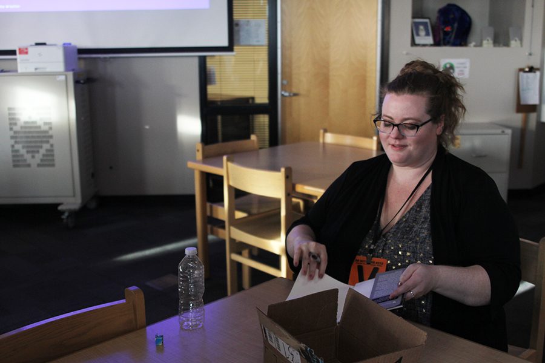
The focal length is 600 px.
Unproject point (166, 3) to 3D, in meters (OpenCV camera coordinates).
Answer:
(-0.87, -1.46, 4.89)

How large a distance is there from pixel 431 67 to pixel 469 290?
0.66m

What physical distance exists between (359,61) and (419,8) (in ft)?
2.75

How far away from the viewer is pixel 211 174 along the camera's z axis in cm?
551

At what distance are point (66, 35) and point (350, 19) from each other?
240 centimetres

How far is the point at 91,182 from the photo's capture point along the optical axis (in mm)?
5137

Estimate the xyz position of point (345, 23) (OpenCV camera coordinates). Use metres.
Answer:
(0.64, -1.38, 5.22)

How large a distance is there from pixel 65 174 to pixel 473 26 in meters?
3.85

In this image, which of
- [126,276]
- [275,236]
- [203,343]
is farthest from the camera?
[126,276]

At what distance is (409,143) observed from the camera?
1.69 m

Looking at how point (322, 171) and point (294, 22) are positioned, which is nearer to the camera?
point (322, 171)

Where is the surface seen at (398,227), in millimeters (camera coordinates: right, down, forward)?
(355, 130, 1686)

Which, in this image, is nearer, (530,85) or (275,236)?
(275,236)

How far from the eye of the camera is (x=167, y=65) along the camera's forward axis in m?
5.20

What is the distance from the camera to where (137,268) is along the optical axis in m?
3.76

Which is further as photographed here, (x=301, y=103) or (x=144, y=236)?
(x=301, y=103)

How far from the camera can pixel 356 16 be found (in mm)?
5199

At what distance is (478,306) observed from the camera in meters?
1.53

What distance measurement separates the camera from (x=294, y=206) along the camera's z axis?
141 inches

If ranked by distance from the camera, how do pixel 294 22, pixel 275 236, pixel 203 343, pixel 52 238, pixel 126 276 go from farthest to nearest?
1. pixel 294 22
2. pixel 52 238
3. pixel 126 276
4. pixel 275 236
5. pixel 203 343

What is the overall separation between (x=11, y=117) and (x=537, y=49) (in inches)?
174

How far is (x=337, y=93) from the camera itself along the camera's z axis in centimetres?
536

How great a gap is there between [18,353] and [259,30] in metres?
4.38
